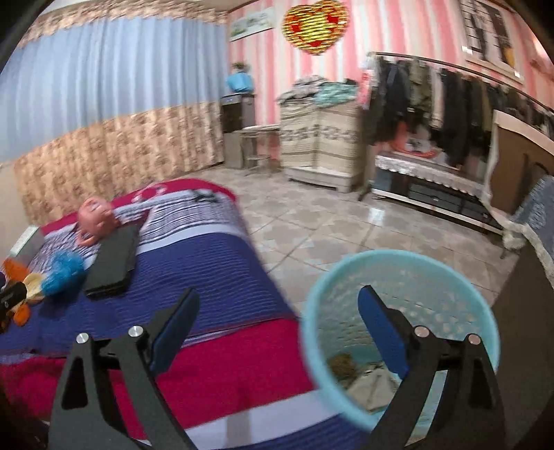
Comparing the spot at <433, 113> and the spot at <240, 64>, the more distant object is the spot at <240, 64>.
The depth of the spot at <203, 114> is 2.46 metres.
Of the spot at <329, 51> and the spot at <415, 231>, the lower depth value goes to the spot at <415, 231>.
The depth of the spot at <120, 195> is 1.97 metres.
